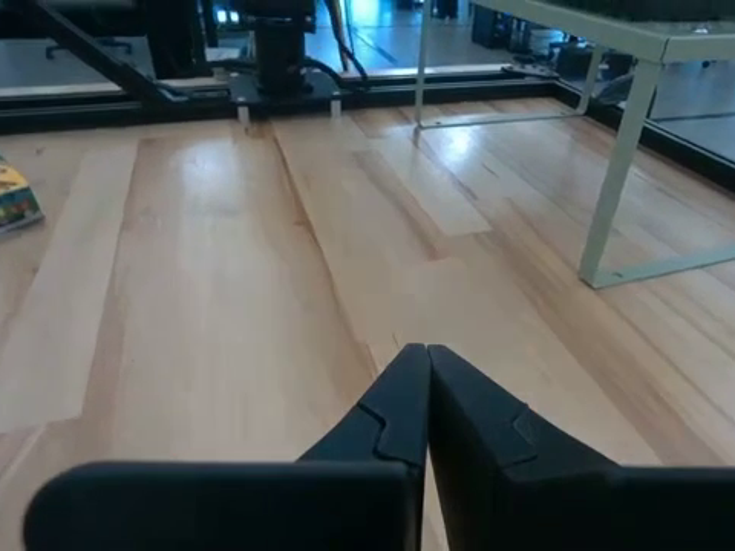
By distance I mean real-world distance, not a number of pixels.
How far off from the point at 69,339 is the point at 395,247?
0.210 m

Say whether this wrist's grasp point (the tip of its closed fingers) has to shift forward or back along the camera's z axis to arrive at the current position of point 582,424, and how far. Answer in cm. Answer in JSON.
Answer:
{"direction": "forward", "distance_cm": 12.4}

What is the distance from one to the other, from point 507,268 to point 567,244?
0.063 meters

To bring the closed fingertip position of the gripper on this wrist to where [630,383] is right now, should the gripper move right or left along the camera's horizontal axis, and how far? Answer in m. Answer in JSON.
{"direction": "right", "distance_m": 0.124}

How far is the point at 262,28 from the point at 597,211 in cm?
42.5

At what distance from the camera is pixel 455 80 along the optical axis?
0.676 metres

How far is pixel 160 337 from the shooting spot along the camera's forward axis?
0.920 ft

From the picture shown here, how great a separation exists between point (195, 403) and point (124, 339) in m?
0.068

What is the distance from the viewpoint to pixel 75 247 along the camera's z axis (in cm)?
35.4

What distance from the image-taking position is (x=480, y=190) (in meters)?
0.437

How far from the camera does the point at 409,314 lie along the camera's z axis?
0.298m

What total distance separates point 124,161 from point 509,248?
0.363 meters

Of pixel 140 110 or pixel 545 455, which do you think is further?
pixel 140 110

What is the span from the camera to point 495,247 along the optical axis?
1.186 ft

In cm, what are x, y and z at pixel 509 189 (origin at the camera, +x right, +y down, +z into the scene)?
(12.8, -7.8, 44.1)

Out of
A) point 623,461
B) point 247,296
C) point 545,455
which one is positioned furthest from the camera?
point 247,296

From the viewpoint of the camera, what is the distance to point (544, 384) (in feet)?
0.830

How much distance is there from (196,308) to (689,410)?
27.5 centimetres

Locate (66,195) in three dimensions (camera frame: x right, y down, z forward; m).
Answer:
(-0.249, -0.067, 0.418)

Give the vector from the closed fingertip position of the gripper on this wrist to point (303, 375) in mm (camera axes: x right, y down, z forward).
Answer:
(-47, 32, 149)

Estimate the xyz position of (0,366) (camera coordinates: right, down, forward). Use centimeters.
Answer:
(-19.0, 4.7, 26.1)

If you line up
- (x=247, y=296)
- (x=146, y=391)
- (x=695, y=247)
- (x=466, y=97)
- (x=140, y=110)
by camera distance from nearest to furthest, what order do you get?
(x=146, y=391) < (x=247, y=296) < (x=695, y=247) < (x=140, y=110) < (x=466, y=97)

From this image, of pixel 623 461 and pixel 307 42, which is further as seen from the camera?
pixel 307 42

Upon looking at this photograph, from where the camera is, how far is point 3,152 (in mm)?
490

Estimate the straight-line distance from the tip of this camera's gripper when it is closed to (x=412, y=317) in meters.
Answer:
0.188

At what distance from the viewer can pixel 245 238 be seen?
14.43 inches

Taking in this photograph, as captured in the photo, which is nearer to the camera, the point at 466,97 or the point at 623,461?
the point at 623,461
